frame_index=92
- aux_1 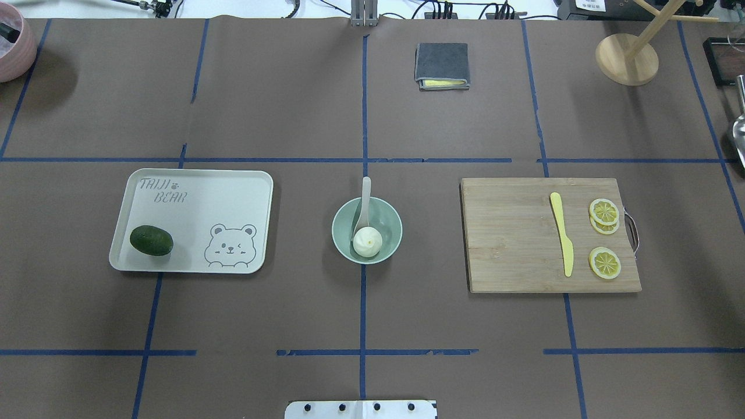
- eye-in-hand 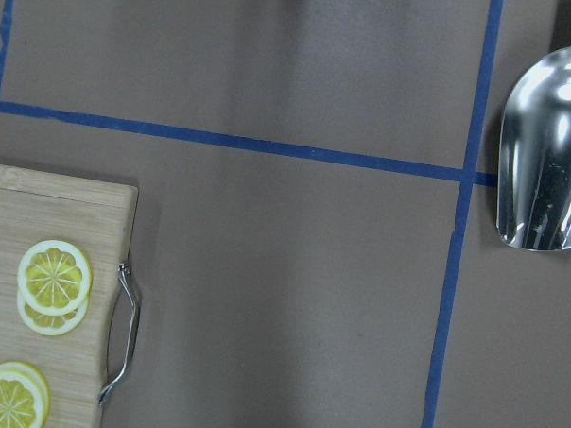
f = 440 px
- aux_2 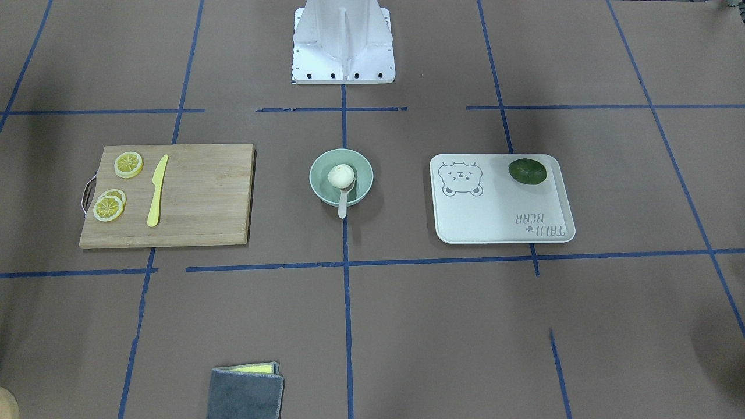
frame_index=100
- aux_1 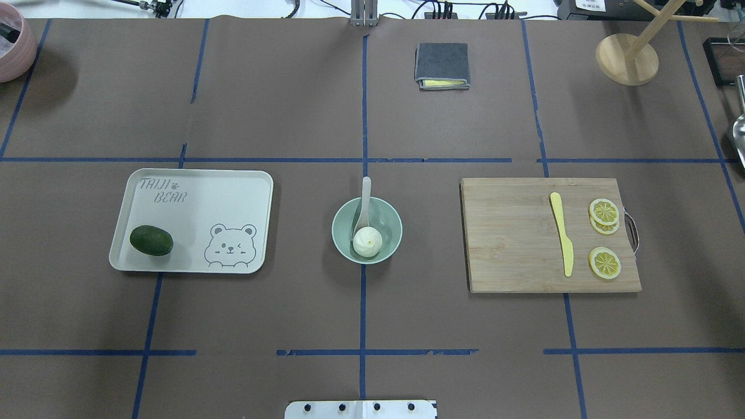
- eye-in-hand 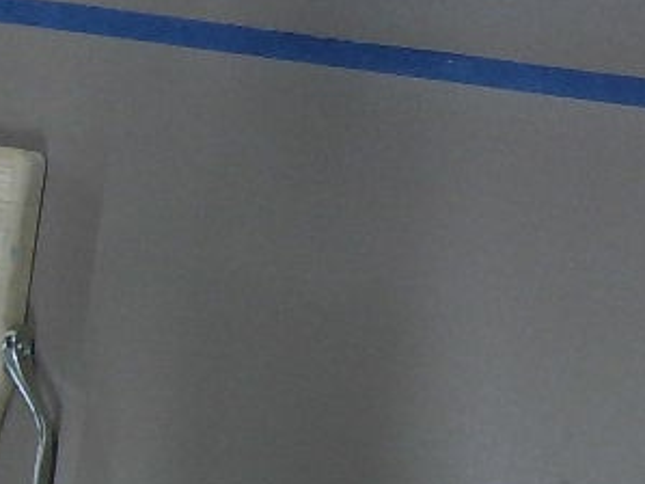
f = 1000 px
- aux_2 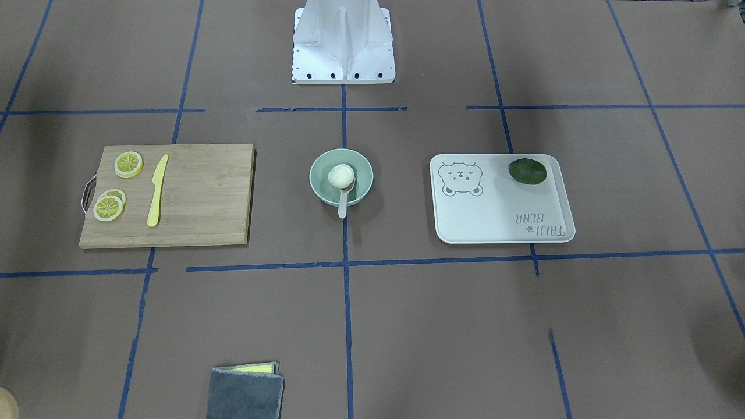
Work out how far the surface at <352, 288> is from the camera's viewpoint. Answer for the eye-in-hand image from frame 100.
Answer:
34.8 centimetres
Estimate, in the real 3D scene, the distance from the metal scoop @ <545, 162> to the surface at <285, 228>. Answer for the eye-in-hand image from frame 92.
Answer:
19.7 centimetres
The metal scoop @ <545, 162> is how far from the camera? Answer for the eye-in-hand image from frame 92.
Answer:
31.6 centimetres
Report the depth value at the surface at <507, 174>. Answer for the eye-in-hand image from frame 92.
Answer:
32.5 centimetres
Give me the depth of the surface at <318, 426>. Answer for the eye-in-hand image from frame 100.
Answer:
35.0 centimetres
